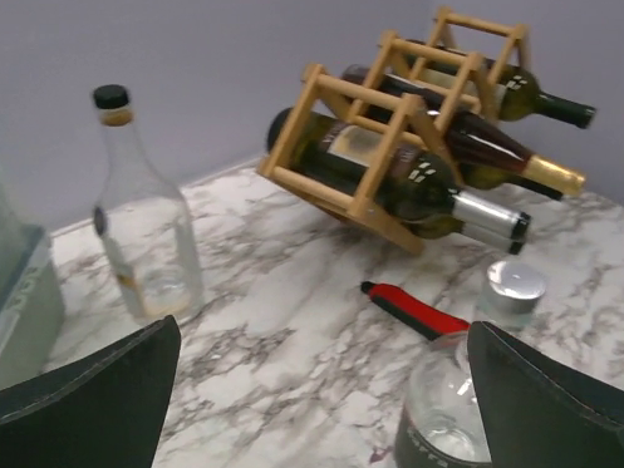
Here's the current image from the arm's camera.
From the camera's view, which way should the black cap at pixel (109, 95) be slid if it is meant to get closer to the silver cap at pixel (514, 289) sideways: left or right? right
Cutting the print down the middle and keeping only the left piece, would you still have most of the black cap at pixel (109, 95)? yes
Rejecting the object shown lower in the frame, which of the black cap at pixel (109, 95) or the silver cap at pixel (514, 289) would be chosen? the black cap
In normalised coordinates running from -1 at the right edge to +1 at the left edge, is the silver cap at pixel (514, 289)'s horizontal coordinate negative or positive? negative
